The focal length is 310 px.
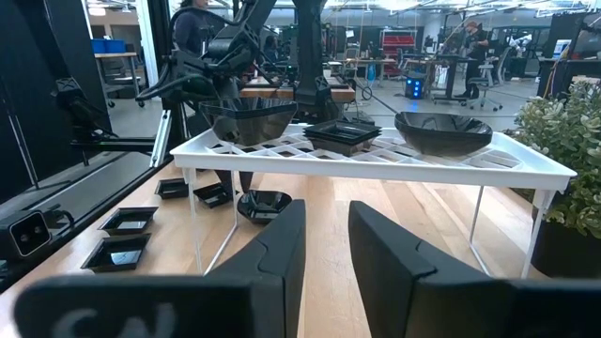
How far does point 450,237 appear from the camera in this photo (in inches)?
16.82

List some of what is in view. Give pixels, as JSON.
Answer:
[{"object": "white tray", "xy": [376, 155]}]

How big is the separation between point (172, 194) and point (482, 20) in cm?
442.9

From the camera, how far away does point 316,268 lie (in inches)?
14.25

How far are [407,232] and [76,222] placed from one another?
516 mm

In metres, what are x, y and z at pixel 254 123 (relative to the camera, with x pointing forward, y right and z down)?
(0.324, -0.050, -0.049)

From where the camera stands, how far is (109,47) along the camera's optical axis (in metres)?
3.386

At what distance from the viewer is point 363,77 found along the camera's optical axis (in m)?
3.965

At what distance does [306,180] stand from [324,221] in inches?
6.12

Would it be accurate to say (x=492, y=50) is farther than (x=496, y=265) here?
Yes

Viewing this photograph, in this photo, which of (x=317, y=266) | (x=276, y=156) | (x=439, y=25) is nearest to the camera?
(x=276, y=156)

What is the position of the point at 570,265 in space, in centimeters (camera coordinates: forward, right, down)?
(32.6, 29.1, 10.3)

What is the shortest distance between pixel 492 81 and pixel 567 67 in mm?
808

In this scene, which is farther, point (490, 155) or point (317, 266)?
point (317, 266)

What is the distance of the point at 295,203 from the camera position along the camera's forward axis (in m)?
0.102

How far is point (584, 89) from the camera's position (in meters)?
0.326

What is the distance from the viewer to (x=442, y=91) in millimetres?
3964

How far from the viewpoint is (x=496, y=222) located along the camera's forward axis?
0.459 meters
